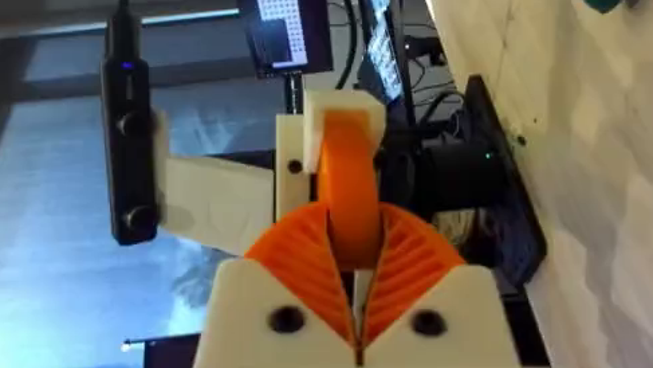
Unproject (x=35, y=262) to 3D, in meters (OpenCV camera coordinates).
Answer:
(-1.436, 0.389, 2.481)

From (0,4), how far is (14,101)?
29.54 inches

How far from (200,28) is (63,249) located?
5.790 feet

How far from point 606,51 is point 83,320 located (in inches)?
98.19

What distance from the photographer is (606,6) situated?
246 mm

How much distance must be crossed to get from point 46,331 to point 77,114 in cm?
135.0

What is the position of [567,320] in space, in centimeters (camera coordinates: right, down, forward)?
(17.8, 10.0, 35.3)

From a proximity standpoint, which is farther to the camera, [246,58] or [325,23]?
[246,58]

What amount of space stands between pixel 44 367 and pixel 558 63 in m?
2.493

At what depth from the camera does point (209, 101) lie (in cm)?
310.8

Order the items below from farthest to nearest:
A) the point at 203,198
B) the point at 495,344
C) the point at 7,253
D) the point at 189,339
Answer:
1. the point at 7,253
2. the point at 189,339
3. the point at 203,198
4. the point at 495,344

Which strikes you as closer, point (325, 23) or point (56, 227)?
point (325, 23)

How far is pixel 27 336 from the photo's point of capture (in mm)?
2277

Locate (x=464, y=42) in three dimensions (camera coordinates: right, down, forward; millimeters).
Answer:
(150, -154, 528)

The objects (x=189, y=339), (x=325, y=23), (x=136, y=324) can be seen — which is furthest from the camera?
(x=136, y=324)

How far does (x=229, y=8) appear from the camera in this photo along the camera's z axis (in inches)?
135.17

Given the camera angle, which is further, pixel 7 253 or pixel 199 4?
pixel 199 4

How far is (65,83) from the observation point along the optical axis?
3205mm

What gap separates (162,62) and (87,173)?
3.159 feet

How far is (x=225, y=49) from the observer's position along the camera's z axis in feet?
11.000

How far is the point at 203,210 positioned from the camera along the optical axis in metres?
0.323

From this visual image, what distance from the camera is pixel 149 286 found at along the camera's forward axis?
2371 mm

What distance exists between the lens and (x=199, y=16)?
3.506m
